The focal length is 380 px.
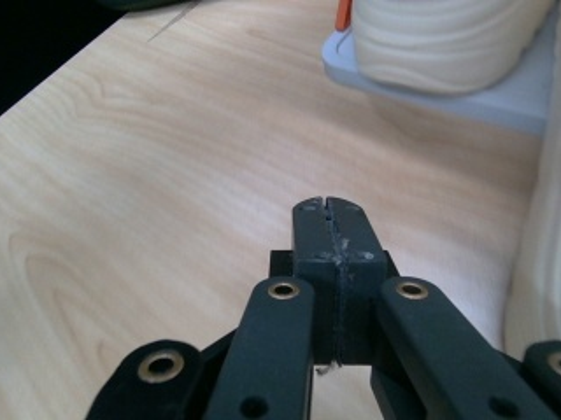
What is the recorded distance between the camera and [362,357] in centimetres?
8.1

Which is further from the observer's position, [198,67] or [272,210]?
[198,67]

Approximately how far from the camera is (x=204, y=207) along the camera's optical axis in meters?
0.216

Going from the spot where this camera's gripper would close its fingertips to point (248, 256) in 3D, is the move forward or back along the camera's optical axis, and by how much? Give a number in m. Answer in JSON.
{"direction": "forward", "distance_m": 0.078}

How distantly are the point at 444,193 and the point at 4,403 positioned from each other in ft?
0.765

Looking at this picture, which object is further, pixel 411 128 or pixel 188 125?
pixel 188 125

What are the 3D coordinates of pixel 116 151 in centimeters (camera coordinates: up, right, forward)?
(4.1, -11.3, 26.8)

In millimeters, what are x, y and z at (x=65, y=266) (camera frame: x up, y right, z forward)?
(-33, -123, 223)

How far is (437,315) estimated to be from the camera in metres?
0.064

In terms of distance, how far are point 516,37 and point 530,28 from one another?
0.010 m

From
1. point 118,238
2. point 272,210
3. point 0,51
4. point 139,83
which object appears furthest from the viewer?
point 0,51

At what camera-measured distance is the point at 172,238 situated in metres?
0.210

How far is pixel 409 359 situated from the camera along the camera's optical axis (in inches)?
2.33

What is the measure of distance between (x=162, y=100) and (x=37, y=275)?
144mm

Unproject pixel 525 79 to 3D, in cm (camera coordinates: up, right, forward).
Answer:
(6.6, 12.3, 18.7)

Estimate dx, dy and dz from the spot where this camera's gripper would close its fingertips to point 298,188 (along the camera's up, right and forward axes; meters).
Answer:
(0.018, -0.003, 0.092)

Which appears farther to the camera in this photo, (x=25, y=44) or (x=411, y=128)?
(x=25, y=44)

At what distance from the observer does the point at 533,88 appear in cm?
18.2

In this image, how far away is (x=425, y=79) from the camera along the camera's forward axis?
181mm

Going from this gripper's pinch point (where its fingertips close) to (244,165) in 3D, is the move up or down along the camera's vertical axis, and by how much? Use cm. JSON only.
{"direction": "up", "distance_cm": 3.3}

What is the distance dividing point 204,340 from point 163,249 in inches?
2.33

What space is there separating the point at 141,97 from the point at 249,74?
8.9 centimetres

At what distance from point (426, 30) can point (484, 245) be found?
0.096 m

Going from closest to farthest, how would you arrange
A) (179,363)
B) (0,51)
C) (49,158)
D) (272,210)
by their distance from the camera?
(179,363), (272,210), (49,158), (0,51)

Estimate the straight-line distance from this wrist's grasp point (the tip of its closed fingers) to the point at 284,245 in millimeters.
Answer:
76

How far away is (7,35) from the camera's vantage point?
36.9cm

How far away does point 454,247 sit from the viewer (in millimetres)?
161
